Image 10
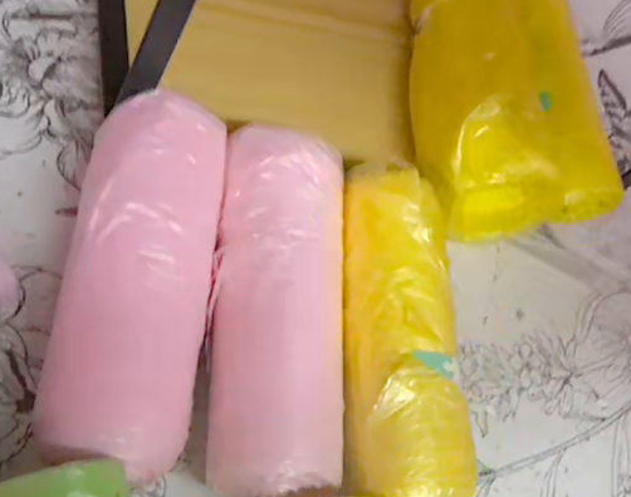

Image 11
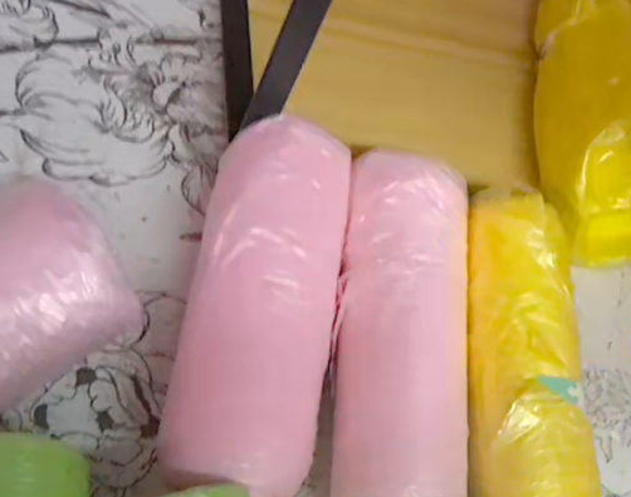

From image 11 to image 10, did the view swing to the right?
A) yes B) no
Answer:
A) yes
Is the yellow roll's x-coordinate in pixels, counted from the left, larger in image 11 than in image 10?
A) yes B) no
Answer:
A) yes
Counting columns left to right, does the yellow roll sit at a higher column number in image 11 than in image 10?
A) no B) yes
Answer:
B) yes
